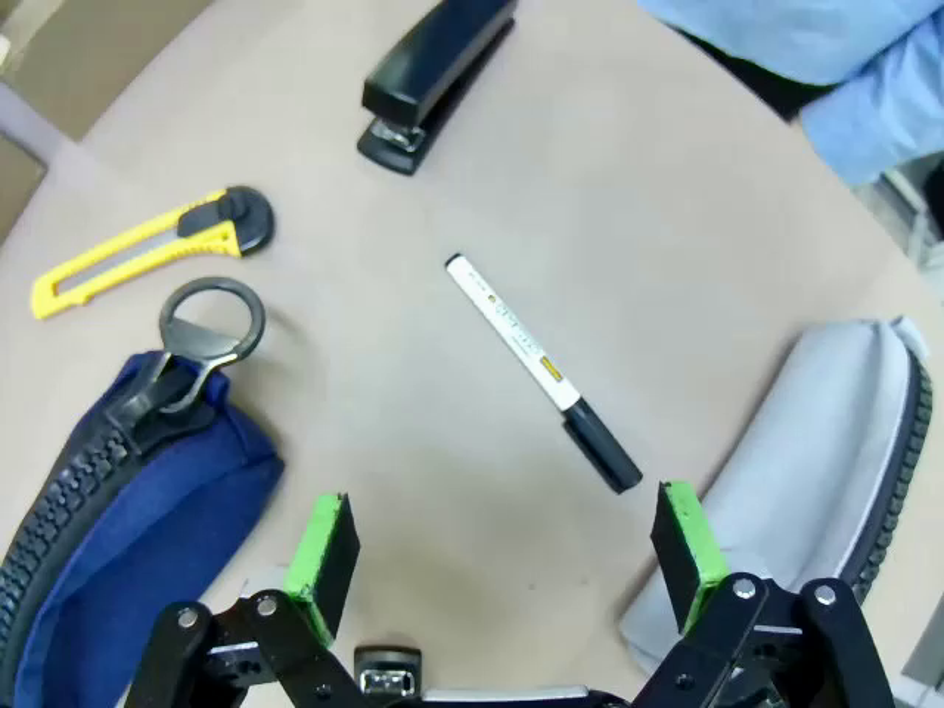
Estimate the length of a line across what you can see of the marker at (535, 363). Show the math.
Real size ≈ 13.9 cm
Endpoints: (453, 256), (630, 486)
Size in pixels = √((630 - 453)² + (486 - 256)²) = 290 px
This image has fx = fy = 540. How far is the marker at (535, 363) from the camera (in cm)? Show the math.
Depth = focal length × real size / size in pixels = 540 × 13.9 / 290 = 25.9 cm
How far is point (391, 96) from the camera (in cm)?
21.0
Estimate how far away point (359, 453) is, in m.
0.238
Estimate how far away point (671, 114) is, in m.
0.277
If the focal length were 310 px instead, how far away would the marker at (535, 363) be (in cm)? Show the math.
Depth = focal length × real size / size in pixels = 310 × 13.9 / 290 = 14.9 cm
